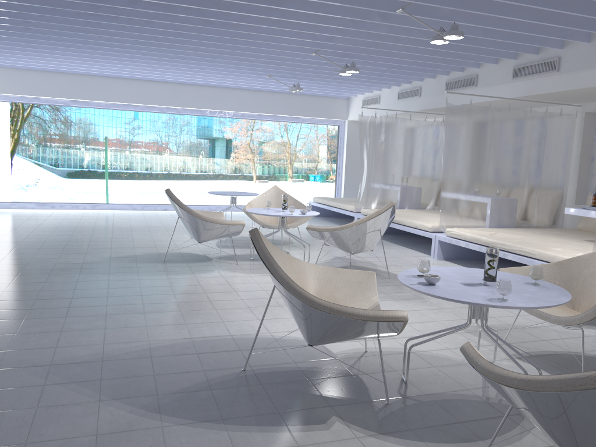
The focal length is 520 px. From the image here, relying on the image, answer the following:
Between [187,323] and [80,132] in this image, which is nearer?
[187,323]

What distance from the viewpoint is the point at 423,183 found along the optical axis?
8.55 meters

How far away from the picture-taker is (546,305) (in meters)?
2.25

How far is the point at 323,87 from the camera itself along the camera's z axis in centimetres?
961

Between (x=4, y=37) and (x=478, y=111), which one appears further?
(x=4, y=37)

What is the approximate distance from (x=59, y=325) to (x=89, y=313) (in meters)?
0.29

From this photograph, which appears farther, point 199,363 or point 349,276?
point 349,276

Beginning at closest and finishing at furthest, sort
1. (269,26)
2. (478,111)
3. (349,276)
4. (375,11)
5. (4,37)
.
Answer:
(349,276), (375,11), (269,26), (478,111), (4,37)

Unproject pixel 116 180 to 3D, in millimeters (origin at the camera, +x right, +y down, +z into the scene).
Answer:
(-3992, -939, 11328)

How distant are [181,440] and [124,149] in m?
10.2

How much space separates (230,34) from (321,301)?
4.46 metres

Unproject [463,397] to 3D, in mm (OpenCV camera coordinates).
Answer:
(806, 848, 2521)

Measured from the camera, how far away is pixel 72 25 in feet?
18.5

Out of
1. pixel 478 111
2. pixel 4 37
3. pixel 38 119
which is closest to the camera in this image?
pixel 478 111

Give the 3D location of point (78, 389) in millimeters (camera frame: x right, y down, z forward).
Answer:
(-1024, 776, 2411)

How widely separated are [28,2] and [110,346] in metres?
3.69

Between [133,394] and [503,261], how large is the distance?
5.09 m

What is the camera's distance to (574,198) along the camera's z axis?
6.72 m

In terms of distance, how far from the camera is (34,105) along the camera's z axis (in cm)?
1062

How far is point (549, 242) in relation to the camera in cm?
517

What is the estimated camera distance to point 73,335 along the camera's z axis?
3.11 meters

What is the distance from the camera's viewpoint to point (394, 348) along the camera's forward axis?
314cm

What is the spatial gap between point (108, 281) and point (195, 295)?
34.2 inches
